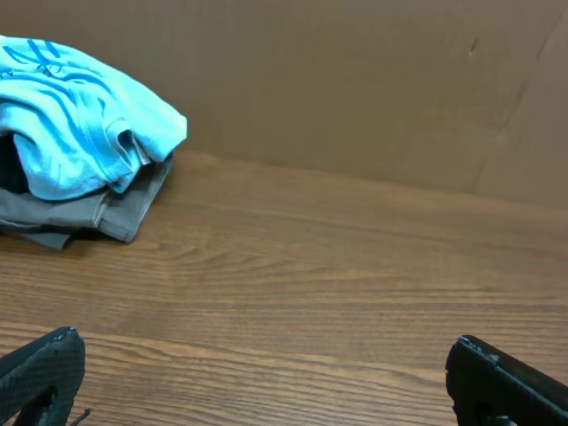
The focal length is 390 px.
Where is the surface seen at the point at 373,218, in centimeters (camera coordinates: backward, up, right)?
(-52.4, -0.7, 12.0)

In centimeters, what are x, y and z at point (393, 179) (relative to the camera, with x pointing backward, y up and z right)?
(-64.0, 5.5, 17.9)

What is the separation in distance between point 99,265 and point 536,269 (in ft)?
1.65

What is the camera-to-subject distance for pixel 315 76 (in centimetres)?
54.7

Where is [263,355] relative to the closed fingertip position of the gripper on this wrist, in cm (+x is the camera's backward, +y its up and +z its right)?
(-20.2, -7.7, -1.2)

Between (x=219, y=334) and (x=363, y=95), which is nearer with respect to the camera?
(x=219, y=334)

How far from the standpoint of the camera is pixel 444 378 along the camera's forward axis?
1.022 feet

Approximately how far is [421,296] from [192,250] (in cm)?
23.9

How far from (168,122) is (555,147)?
59.3 cm

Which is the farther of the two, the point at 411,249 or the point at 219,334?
the point at 411,249

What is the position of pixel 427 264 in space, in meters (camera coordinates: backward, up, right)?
(-0.450, -0.060, 0.166)

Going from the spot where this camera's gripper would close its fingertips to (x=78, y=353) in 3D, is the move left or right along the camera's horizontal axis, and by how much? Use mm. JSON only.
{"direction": "left", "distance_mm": 46}

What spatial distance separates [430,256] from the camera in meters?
0.47

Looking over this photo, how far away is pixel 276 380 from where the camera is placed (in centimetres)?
28.0

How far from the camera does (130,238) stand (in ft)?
1.23

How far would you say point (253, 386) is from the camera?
10.75 inches

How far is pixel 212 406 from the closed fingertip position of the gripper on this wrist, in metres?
0.19

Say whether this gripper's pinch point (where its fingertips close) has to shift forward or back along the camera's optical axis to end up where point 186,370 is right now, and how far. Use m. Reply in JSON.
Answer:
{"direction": "forward", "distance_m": 0.178}

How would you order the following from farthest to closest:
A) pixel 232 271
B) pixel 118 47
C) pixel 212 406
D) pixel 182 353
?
pixel 118 47, pixel 232 271, pixel 182 353, pixel 212 406

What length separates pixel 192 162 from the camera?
0.57 m

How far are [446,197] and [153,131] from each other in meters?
0.46

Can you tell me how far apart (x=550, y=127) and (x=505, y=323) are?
378 millimetres

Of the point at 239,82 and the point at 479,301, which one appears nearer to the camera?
the point at 479,301

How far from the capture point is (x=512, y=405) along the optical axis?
0.240 feet

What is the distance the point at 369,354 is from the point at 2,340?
27.8 cm

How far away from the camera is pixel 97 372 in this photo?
0.847 feet

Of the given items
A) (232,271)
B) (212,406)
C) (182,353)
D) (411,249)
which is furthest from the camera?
(411,249)
